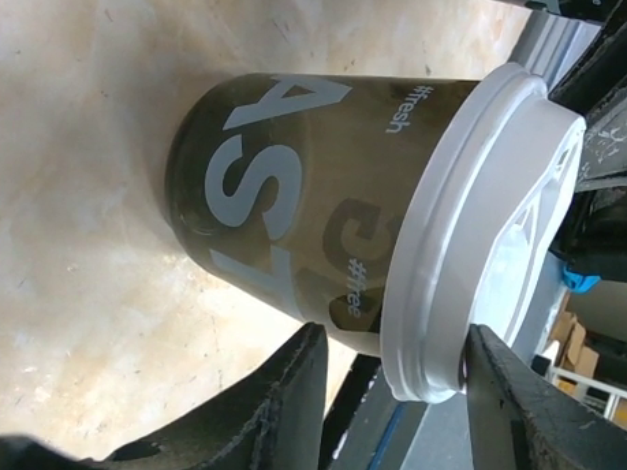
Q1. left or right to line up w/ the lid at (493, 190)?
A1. Right.

